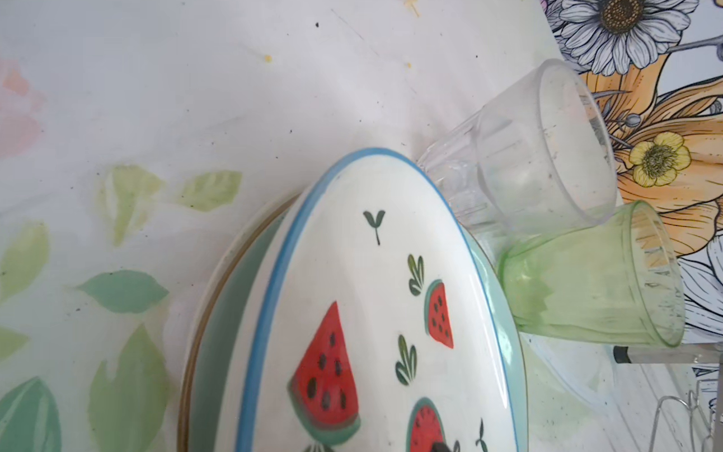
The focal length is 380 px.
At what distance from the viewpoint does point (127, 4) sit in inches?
6.49

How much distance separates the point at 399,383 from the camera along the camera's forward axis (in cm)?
13.8

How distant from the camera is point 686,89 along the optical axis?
0.445 meters

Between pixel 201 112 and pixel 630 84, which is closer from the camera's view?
pixel 201 112

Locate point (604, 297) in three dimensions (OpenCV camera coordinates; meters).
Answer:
(0.137, 0.038, 0.219)

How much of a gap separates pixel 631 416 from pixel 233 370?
458mm

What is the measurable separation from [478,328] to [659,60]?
427 millimetres

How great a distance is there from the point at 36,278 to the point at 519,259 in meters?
0.270

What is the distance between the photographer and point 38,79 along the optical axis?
138 mm

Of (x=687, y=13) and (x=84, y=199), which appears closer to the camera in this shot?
(x=84, y=199)

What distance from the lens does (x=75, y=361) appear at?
12.3 centimetres

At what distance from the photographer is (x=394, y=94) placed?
0.860 ft

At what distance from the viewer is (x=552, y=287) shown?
245 mm

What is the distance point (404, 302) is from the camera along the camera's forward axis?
154 millimetres

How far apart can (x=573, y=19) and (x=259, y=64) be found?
0.441m

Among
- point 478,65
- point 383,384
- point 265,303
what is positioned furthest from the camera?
point 478,65

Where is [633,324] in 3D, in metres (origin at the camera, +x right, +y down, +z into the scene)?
(0.150, 0.051, 0.214)
